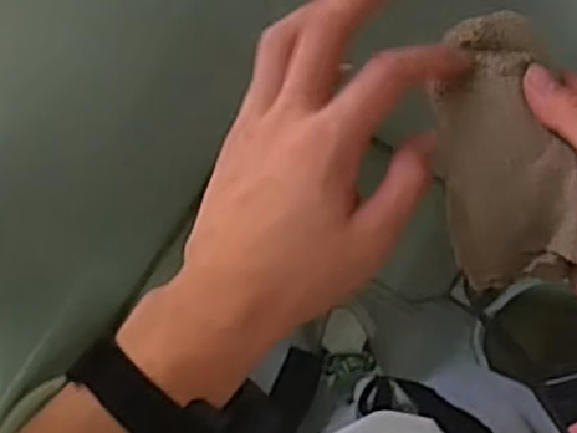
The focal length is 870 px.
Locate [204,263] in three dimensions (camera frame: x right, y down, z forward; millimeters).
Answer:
(-36, 21, 392)

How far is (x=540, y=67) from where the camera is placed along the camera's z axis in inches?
15.97

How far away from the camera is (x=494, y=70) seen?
1.358 feet

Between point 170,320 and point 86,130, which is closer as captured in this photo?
point 170,320

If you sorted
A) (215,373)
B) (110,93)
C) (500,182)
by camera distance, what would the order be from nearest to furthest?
(215,373) < (500,182) < (110,93)

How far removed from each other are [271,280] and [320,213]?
0.117 ft

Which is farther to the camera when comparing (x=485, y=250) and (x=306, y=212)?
(x=485, y=250)

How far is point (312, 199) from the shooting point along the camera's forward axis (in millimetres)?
379

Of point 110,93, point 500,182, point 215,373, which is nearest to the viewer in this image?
point 215,373

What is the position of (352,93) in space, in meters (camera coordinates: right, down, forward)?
(0.029, -0.054, 0.387)

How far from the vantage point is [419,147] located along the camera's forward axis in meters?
0.400

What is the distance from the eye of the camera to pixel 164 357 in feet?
1.232

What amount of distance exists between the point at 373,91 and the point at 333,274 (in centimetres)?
8.3

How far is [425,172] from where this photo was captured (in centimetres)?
39.6

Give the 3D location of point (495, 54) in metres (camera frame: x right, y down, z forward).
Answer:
(0.100, -0.079, 0.414)

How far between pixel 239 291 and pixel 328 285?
0.039 metres

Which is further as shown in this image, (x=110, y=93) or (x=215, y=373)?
(x=110, y=93)

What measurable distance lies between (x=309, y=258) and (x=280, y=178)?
3.7 centimetres

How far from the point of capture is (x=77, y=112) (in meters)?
0.845

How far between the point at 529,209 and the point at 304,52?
133 mm

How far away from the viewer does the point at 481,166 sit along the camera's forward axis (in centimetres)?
41.6

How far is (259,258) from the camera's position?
380 millimetres
